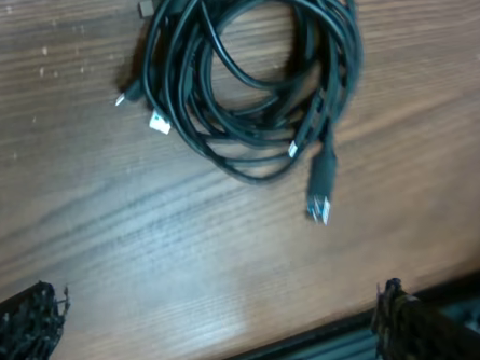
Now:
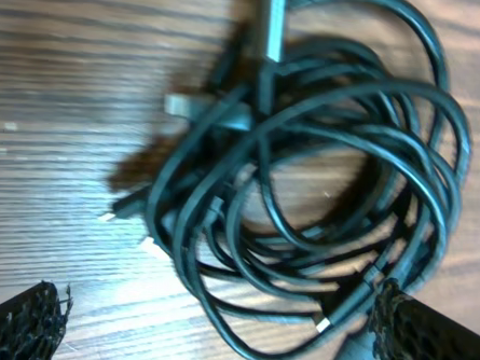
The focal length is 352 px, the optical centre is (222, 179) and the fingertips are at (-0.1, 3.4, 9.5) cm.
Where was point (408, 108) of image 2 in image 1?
out of view
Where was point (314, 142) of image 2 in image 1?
[240, 4]
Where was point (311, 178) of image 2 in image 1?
[260, 54]
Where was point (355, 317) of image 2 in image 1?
[313, 142]
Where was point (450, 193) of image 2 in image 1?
[349, 24]
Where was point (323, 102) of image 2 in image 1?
out of view
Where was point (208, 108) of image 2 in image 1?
[161, 1]
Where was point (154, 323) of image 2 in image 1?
[179, 210]
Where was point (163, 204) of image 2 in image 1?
[154, 81]
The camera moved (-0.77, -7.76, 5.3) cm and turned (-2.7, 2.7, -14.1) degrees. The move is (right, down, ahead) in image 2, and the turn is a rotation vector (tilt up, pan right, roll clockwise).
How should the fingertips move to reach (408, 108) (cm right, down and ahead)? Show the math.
Same point in image 1: out of view, so can't triangulate
Depth ~ 12.6 cm
Right of the camera = (x - centre x) * depth / focal length = (408 - 222) * 12.6 / 352 = 6.7 cm
Down from the camera = (y - centre y) * depth / focal length = (108 - 179) * 12.6 / 352 = -2.5 cm
From the fingertips = (right, down, depth) - fingertips = (6.7, -2.5, 12.6) - (-0.1, 3.4, 9.5) = (6.8, -5.9, 3.1) cm
Between the fingers? no
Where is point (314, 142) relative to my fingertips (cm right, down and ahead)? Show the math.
Same point in image 1: (240, 4)
Lens distortion: small
Corrected for the turn = (240, 4) rotated by (2.7, -2.7, 14.1) degrees = (269, -8)
Disparity in y = -8 - 142 = -150 px
Pixels from centre = -8 - 179 = -187 px
Depth = (focal length * move down - pixels from centre * move ahead) / disparity = (352 * (-7.76) - (-187) * 5.3) / (-150) = (-2731.52 - (-991.1)) / (-150) = -1740.42 / (-150) = 11.6 cm
Right of the camera = (x - centre x) * depth / focal length = (314 - 222) * 11.6 / 352 = 3.0 cm
Down from the camera = (y - centre y) * depth / focal length = (142 - 179) * 11.6 / 352 = -1.2 cm
From the fingertips = (right, down, depth) - fingertips = (3.0, -1.2, 11.6) - (-0.1, 3.4, 9.5) = (3.1, -4.6, 2.1) cm
Between the fingers? no
